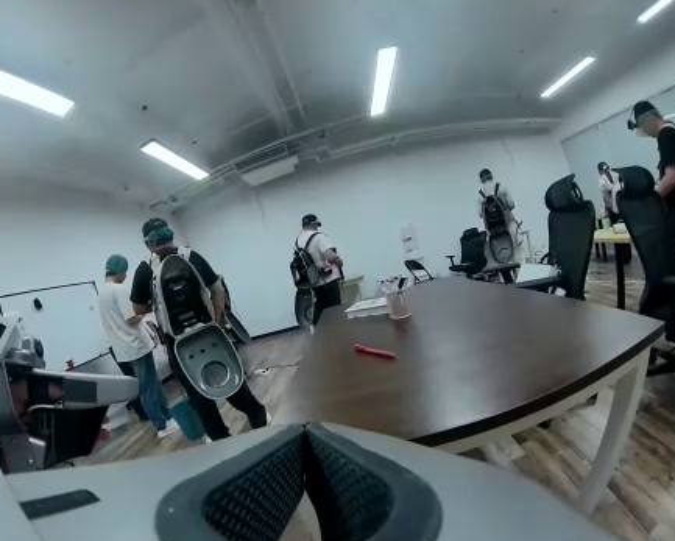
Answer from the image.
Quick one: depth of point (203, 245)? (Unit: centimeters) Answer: 437 cm
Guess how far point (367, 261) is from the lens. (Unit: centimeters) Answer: 425 cm
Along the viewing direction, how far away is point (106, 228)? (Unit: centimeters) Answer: 252 cm
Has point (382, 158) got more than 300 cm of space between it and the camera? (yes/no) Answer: yes
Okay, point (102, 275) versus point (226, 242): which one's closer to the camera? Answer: point (102, 275)
